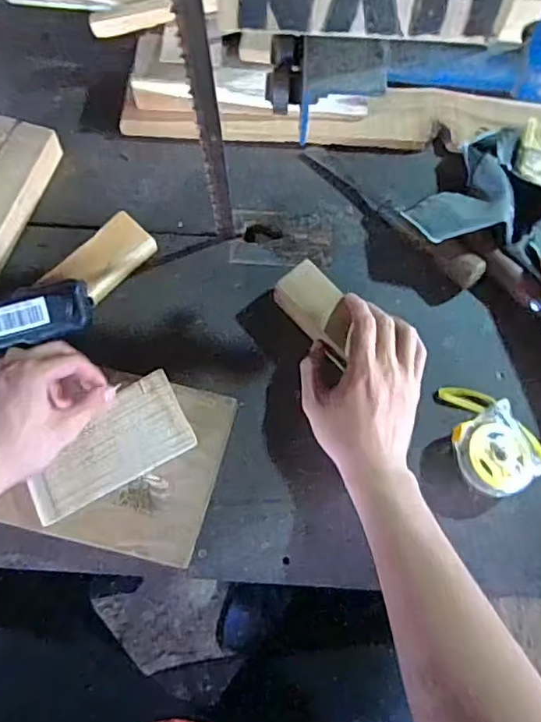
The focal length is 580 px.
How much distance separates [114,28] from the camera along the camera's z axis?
57.2 cm

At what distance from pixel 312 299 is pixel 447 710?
0.320 metres

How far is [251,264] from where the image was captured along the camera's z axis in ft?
1.903

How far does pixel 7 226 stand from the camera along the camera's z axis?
54.9 cm

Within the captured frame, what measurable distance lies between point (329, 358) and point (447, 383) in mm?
119

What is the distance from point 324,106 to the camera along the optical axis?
0.611m

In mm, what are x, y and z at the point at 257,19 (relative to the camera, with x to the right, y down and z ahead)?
(-8, -213, 347)

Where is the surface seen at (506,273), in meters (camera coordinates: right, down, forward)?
(0.228, -0.088, 0.562)

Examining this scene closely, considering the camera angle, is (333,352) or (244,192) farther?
(244,192)

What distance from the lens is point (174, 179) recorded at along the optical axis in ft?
1.961

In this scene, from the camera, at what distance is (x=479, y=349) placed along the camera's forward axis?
0.561 meters

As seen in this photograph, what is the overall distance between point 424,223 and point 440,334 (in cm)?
10.7

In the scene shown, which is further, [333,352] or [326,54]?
[333,352]

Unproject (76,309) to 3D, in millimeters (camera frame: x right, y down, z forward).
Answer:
(-176, -49, 523)

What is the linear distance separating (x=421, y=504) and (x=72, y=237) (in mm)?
407

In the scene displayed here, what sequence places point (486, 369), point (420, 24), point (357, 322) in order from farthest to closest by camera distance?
point (486, 369)
point (357, 322)
point (420, 24)

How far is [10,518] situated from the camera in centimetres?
47.6

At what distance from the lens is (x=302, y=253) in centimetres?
58.8

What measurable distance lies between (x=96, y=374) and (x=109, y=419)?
1.55 inches

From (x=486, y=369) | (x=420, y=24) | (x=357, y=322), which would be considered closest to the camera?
(x=420, y=24)

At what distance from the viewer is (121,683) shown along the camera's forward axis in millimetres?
579

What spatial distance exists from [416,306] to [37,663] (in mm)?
494

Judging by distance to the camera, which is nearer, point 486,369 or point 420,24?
point 420,24
